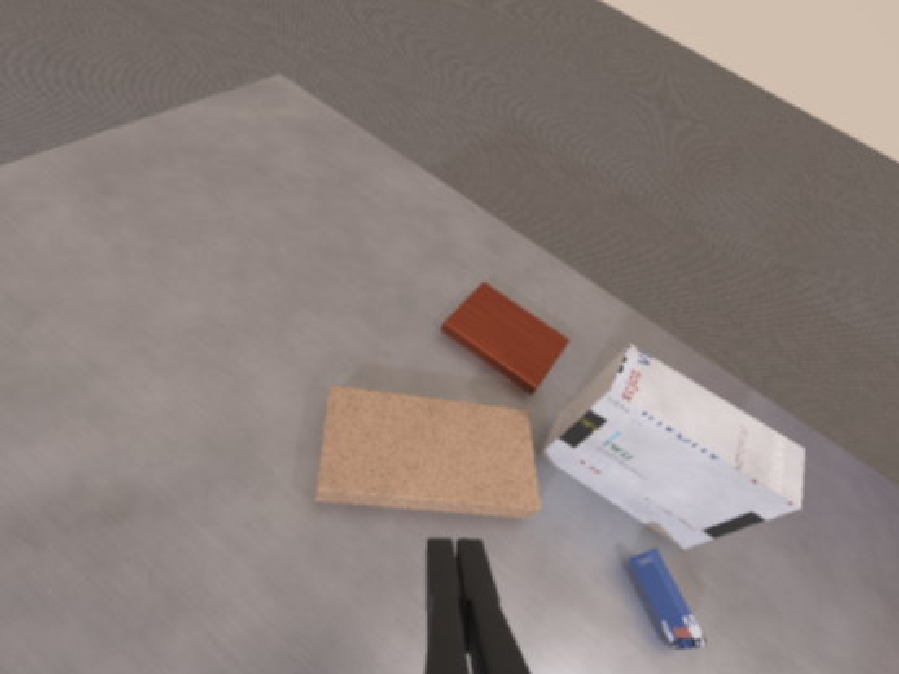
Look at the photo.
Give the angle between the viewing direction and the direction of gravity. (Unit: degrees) 41 deg.
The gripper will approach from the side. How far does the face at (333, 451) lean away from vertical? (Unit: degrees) 90 deg.
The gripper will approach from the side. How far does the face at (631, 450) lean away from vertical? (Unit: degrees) 0 deg.
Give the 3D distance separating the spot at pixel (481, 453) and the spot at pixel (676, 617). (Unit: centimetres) 15.0 centimetres.
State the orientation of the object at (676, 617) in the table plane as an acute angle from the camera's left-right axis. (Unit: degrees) 70 deg.
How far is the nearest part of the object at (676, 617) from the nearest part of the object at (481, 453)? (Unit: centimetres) 7.2 centimetres.
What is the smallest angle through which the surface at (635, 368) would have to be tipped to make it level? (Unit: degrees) 0 deg.
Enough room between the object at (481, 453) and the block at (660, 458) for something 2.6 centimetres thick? No.
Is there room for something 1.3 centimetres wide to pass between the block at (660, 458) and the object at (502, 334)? Yes.
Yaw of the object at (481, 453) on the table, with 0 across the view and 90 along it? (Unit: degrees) 2 deg.
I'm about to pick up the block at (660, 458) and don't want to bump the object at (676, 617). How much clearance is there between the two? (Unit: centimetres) 2.6 centimetres.
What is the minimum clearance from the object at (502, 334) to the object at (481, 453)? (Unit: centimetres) 3.0 centimetres.
